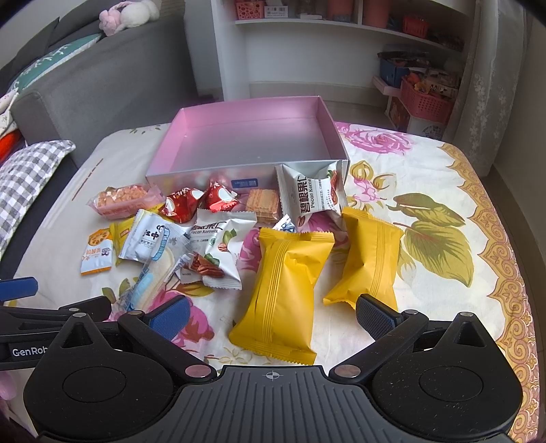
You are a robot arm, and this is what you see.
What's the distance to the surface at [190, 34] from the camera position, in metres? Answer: 0.842 m
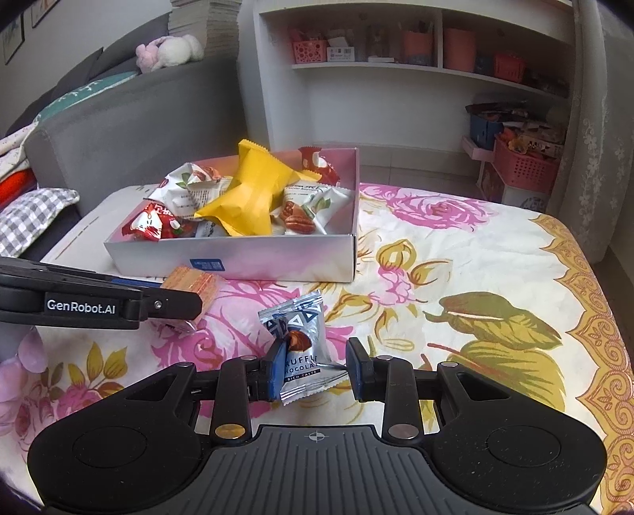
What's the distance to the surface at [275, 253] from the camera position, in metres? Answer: 0.223 m
